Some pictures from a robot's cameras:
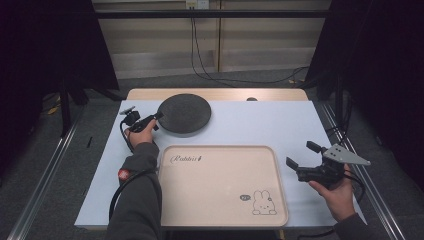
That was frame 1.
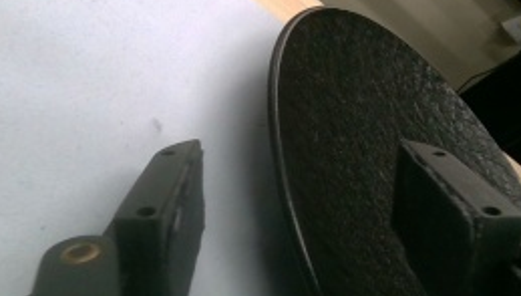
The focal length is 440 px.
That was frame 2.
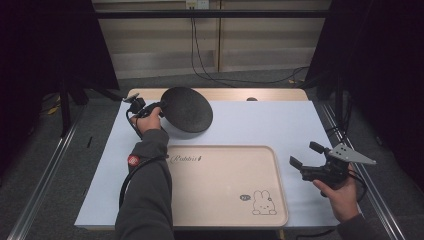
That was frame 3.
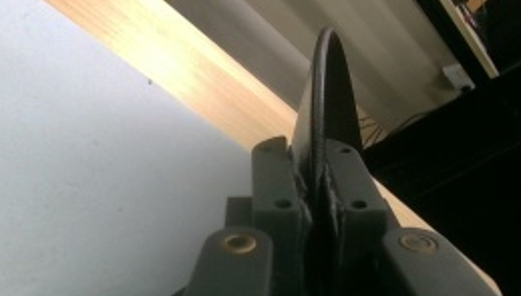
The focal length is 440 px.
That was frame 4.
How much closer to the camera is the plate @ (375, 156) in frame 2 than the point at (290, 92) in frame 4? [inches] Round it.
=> 72 inches
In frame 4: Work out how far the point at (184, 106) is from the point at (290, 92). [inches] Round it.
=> 72 inches
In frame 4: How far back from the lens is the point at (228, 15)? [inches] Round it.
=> 65 inches
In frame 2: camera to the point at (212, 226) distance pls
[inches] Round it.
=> 5 inches
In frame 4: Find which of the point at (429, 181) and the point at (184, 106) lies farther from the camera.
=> The point at (429, 181)
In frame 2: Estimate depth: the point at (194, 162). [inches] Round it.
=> 3 inches
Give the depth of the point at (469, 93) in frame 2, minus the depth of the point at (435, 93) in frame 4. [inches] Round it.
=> -14 inches
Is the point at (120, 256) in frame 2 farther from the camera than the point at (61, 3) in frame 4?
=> No
